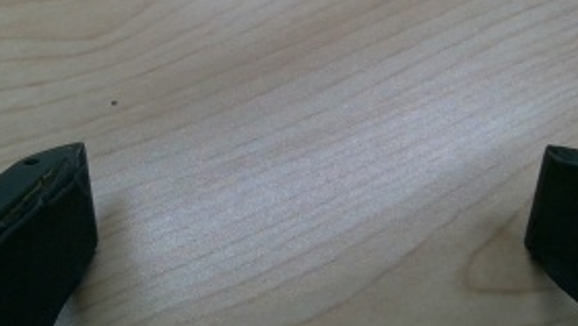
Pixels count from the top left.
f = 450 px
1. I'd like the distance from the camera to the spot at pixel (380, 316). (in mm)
94
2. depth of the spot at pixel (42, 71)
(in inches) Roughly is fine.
4
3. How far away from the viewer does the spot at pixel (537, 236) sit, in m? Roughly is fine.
0.09
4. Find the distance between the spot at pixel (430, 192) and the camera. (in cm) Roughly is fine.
10
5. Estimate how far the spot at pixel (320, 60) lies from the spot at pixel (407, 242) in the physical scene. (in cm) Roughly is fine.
5
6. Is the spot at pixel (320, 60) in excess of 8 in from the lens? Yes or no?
No
